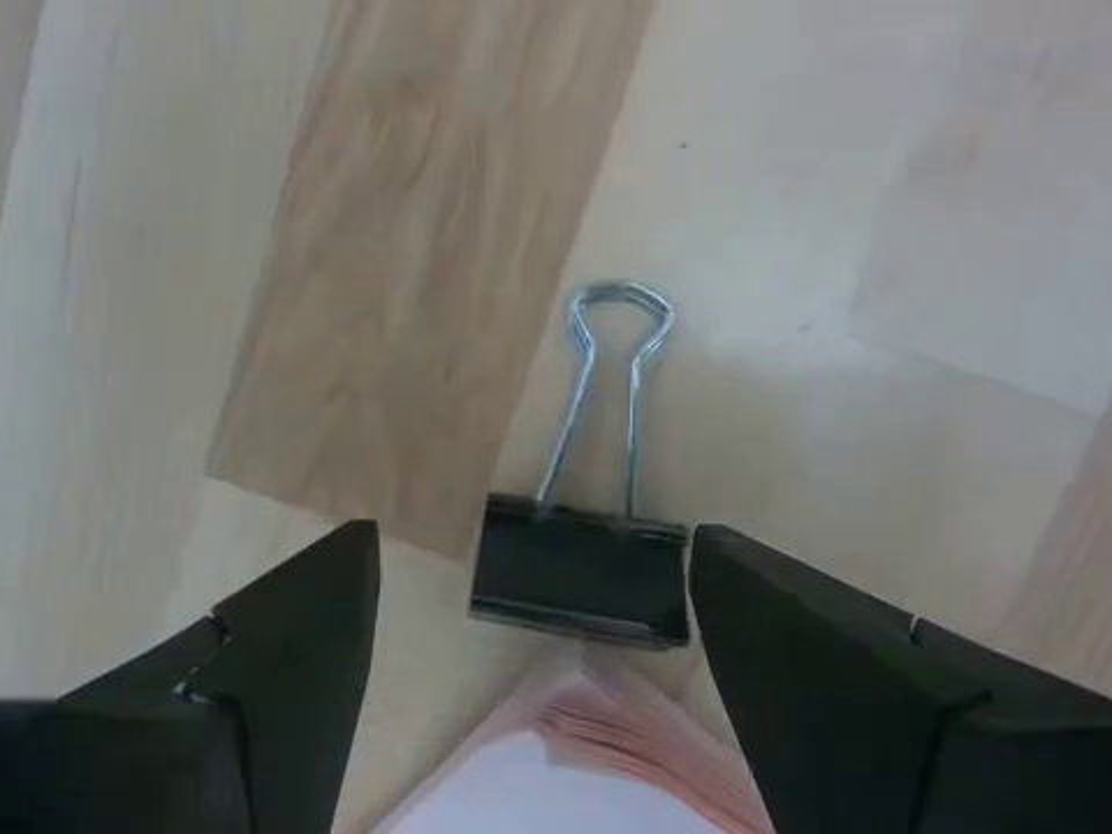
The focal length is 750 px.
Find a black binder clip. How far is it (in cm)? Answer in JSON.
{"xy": [580, 571], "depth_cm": 12.1}
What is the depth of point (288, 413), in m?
0.12
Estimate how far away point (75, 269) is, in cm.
12.3
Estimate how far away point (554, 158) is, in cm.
11.5
